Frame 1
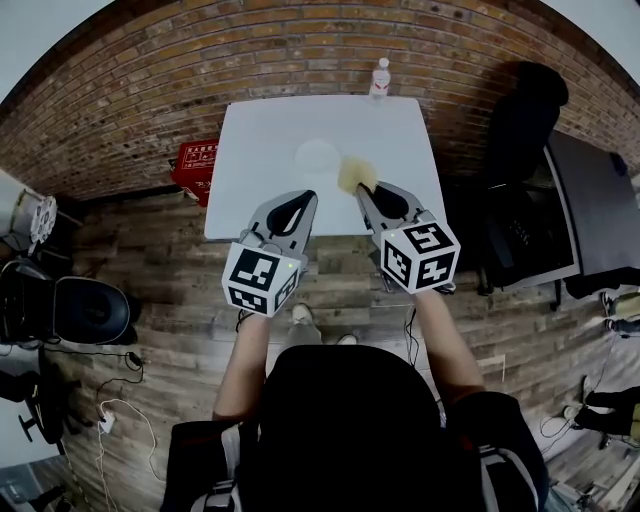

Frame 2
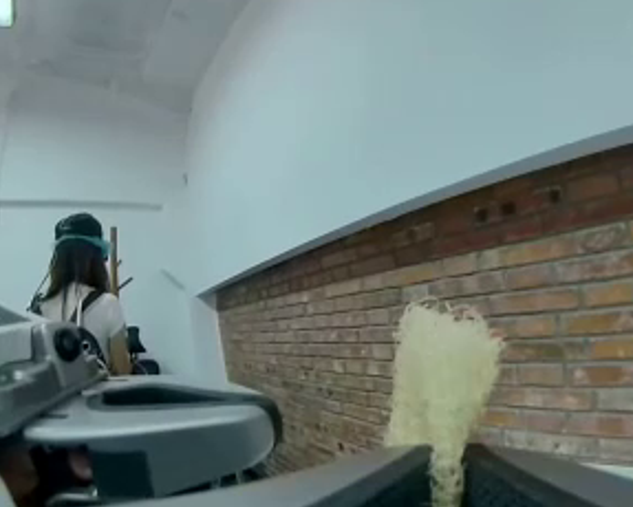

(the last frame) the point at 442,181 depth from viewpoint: 0.70 m.
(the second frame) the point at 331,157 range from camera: 1.08 m.
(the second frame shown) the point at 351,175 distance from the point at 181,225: 2.13 m.
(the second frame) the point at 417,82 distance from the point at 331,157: 0.38 m.
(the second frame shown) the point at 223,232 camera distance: 2.00 m.
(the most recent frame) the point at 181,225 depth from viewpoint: 2.77 m.
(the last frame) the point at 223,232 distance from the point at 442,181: 1.52 m.
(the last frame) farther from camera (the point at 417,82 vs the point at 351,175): The point at 351,175.
